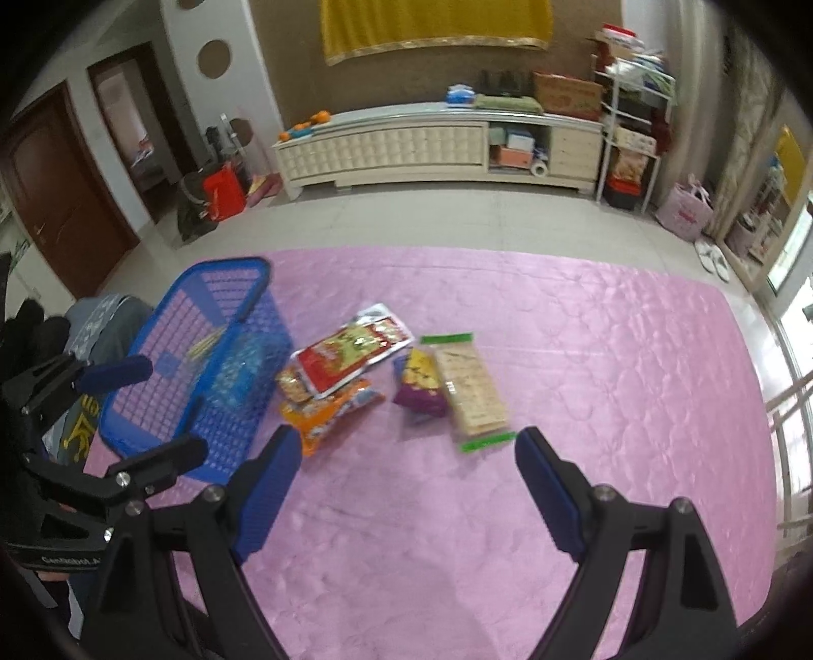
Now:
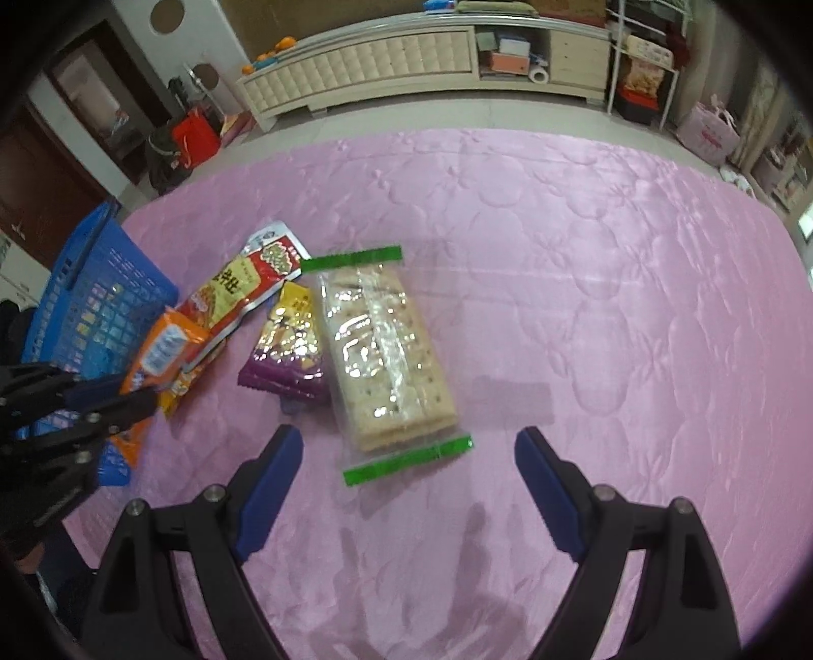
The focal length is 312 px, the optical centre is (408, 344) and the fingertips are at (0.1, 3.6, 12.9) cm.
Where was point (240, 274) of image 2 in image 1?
[361, 338]
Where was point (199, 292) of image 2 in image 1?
[324, 345]
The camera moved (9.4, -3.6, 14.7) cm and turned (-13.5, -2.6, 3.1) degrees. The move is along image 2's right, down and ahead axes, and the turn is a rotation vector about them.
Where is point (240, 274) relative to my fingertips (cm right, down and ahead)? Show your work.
Same point in image 1: (361, 338)
Lens distortion: too large to triangulate
Depth ≈ 22.2 cm
Right of the camera ≈ -13.7 cm
Down from the camera ≈ -5.7 cm
From the fingertips = (right, down, depth) - fingertips = (-13.7, -5.7, 22.2) - (0.1, 3.6, 12.9) = (-13.8, -9.3, 9.3) cm
If I closed now, would that point be between the fingertips? no
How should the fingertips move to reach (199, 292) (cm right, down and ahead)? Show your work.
Same point in image 1: (324, 345)
Lens distortion: too large to triangulate
Depth ≈ 22.8 cm
Right of the camera ≈ -18.5 cm
Down from the camera ≈ -4.6 cm
From the fingertips = (right, down, depth) - fingertips = (-18.5, -4.6, 22.8) - (0.1, 3.6, 12.9) = (-18.6, -8.2, 9.9) cm
If I closed now, would that point be between the fingertips? no
